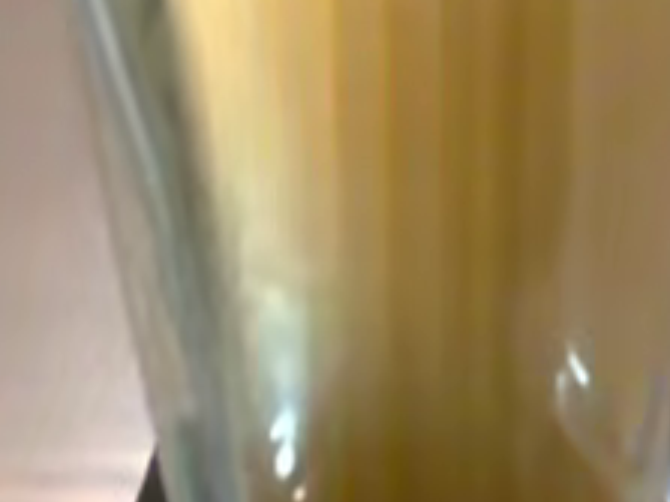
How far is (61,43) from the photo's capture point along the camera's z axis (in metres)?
0.269

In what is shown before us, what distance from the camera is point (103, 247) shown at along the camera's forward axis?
28.2 centimetres

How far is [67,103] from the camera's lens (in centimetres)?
27.3

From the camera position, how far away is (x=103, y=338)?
28.9 centimetres

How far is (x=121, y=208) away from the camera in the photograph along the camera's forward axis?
276 mm
